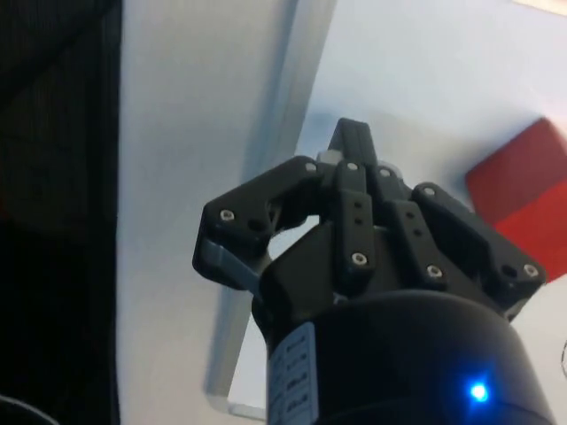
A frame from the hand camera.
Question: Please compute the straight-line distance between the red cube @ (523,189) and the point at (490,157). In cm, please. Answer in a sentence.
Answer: A straight line from the red cube @ (523,189) to the point at (490,157) would be 3.9 centimeters long.

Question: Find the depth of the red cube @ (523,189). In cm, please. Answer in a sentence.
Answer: The red cube @ (523,189) appears at a camera distance of 24.9 centimeters.

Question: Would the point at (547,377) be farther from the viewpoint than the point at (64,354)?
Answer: No

